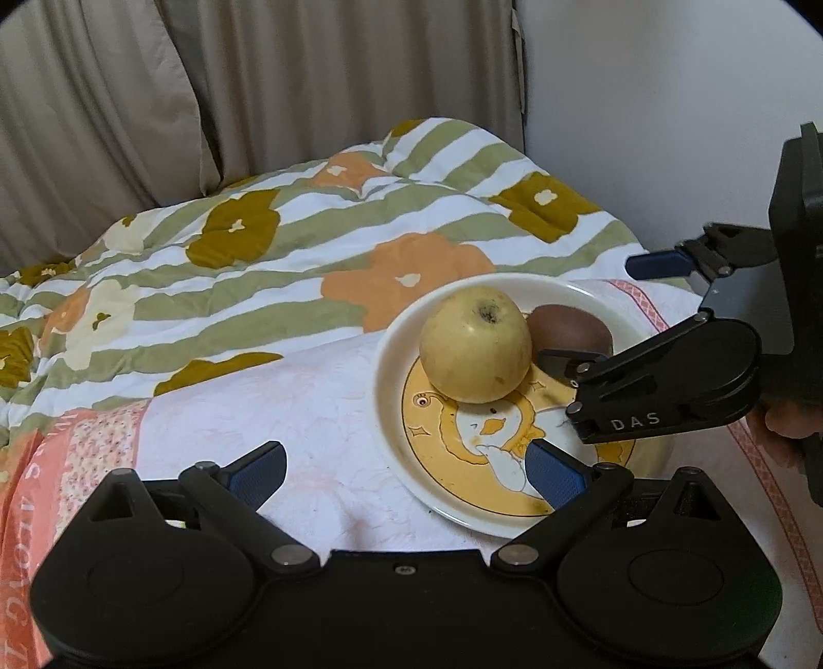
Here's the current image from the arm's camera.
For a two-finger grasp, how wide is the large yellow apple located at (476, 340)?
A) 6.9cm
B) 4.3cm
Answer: A
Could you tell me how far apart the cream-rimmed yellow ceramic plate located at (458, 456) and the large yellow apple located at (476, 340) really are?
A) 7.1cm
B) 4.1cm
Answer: A
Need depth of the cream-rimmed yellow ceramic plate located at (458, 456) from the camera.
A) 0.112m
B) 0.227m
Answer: B
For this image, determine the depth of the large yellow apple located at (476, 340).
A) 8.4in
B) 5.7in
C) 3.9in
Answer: A
